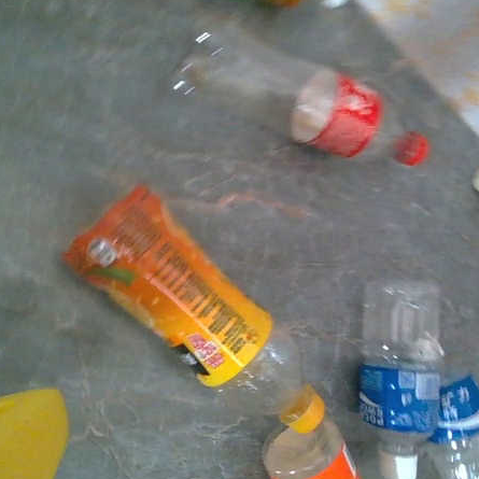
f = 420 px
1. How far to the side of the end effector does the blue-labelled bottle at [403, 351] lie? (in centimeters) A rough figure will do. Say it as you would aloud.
Ten centimetres to the right.
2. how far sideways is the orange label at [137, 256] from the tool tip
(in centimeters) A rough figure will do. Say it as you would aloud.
Seven centimetres to the left.
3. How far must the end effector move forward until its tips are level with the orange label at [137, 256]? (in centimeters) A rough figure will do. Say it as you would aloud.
Thirteen centimetres.
